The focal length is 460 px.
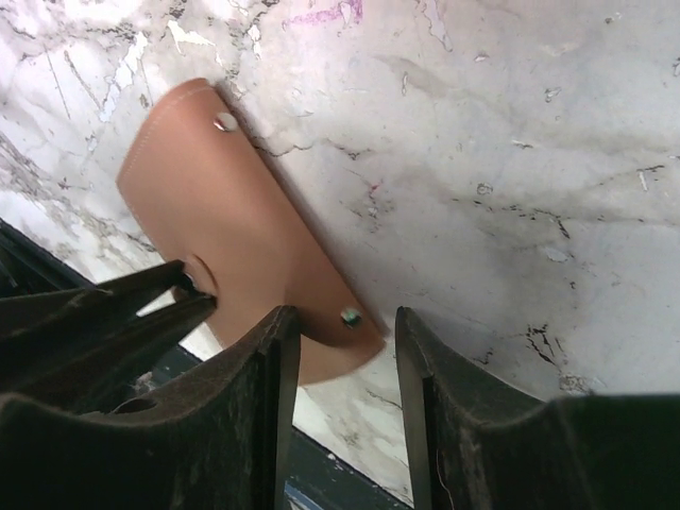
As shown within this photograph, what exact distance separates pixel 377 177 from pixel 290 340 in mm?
52

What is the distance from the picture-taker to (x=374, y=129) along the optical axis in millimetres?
124

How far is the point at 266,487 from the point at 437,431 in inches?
1.89

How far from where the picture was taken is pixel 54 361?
135mm

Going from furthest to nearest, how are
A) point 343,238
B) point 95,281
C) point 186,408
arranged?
point 95,281, point 343,238, point 186,408

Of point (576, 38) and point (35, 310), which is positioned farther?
point (35, 310)

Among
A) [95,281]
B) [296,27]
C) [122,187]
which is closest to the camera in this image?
[296,27]

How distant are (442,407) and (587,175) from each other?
2.41 inches

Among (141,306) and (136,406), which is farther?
(141,306)

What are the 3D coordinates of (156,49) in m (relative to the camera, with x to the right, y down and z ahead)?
(-0.063, -0.071, 0.161)

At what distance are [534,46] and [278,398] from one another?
0.095 metres

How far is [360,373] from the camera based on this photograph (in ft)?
0.591

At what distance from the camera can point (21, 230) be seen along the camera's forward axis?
34.7 centimetres

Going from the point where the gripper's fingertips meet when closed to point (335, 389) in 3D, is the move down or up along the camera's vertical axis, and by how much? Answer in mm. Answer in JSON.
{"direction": "down", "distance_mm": 37}

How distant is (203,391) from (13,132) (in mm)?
265

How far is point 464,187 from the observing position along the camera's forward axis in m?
0.116

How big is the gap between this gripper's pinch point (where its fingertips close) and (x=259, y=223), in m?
0.041

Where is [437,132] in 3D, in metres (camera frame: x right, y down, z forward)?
(0.024, -0.030, 0.113)

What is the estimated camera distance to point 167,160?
0.158m

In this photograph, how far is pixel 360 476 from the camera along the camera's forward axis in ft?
0.727

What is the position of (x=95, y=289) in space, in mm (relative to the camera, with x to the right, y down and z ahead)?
(-78, 11, 150)

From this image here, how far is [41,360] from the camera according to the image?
0.492 feet

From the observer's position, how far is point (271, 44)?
0.131m

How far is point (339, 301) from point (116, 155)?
0.133m

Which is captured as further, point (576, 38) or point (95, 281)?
point (95, 281)

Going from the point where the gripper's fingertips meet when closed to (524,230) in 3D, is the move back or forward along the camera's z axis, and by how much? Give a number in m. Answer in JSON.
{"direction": "back", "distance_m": 0.038}

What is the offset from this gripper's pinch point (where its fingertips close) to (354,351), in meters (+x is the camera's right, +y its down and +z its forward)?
(0.002, 0.012, 0.004)
